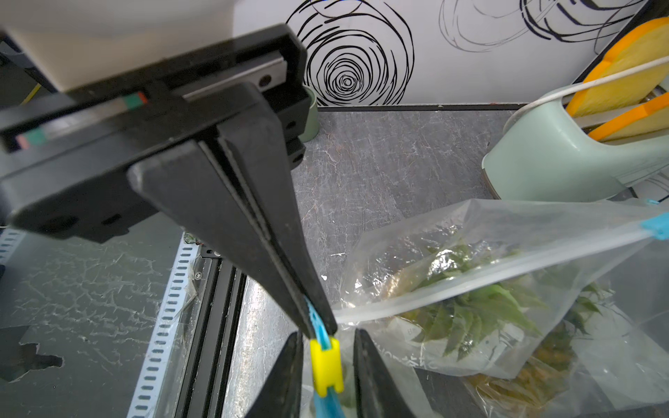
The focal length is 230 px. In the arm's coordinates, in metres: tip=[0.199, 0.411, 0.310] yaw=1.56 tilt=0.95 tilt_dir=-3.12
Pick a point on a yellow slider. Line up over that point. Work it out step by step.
Yellow slider: pixel (326, 366)
Where the gripper would land: (329, 340)
Gap right in the image ≈ -0.001 m
Gap up in the image ≈ -0.007 m
Image right, in the arm's axes = (cos(yaw), sin(yaw)) = (cos(1.56), sin(1.56)) = (0.011, 1.000)
Image up, in the arm's axes = (-sin(yaw), cos(yaw)) = (-1.000, 0.011)
Move = gap right × image right + gap up × image up = -0.001 × (0.011, 1.000) + (-0.007) × (-1.000, 0.011) = (0.007, -0.001) m
New position = tip + move = (0.199, 0.411) + (0.007, -0.001) = (0.206, 0.410) m
Distance to move = √(0.007² + (-0.001)²) = 0.007 m
Lined up already (within 0.02 m)? 0.007 < 0.02, so yes
